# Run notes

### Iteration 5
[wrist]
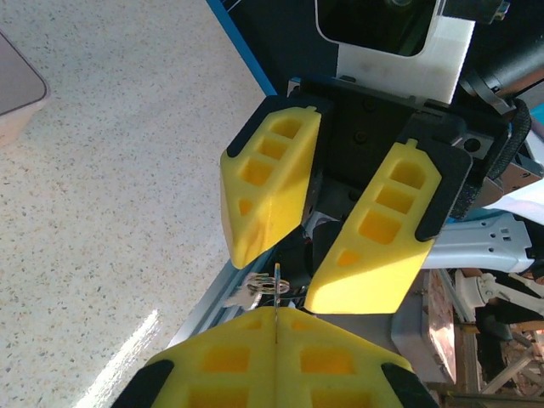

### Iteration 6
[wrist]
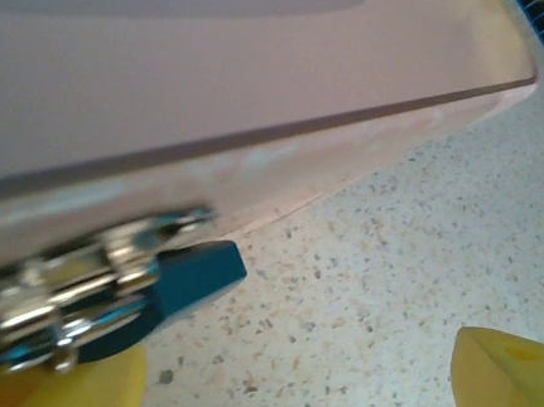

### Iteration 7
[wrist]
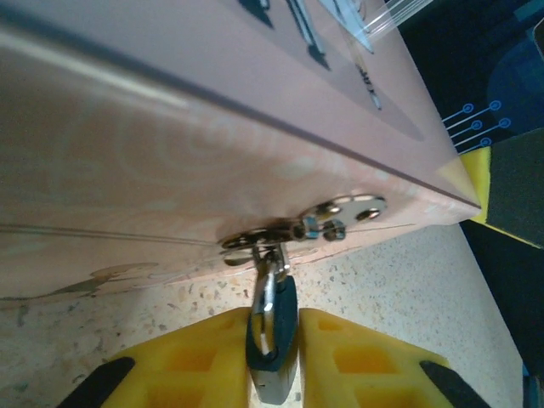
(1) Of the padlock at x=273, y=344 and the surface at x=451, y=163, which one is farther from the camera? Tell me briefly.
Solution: That would be the surface at x=451, y=163.
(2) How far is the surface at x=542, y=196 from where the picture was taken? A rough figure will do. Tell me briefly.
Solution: Approximately 0.14 metres.
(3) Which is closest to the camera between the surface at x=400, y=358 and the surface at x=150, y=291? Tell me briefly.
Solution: Going with the surface at x=400, y=358.
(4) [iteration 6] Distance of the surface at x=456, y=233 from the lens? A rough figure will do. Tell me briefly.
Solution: Looks like 0.23 metres.
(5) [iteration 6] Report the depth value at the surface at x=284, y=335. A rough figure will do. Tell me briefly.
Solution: About 0.15 metres.
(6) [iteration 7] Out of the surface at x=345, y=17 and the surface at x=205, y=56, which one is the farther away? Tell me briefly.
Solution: The surface at x=345, y=17, I'd say.
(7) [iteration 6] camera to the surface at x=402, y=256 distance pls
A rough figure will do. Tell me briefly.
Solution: 0.20 metres or so.
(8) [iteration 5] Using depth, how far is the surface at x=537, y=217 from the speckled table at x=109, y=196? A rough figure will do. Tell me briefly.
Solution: Roughly 0.42 metres in a straight line.
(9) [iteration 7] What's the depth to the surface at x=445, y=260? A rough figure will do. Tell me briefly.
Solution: It's about 0.40 metres away.
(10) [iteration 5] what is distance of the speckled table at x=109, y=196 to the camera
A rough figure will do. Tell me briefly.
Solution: The camera is 0.36 metres from the speckled table at x=109, y=196.
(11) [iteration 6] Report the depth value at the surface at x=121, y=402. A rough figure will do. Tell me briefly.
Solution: The surface at x=121, y=402 sits about 0.09 metres away.
